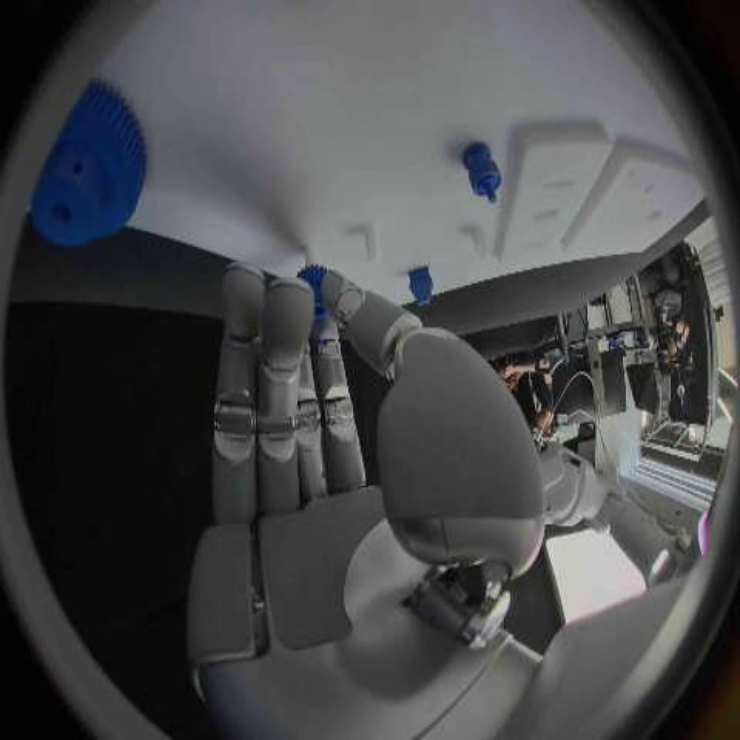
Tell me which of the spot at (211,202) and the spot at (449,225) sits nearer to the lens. The spot at (211,202)
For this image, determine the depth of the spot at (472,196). Roughly 91 millimetres
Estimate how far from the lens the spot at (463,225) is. Roughly 116 millimetres
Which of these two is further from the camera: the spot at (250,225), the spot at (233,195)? The spot at (250,225)
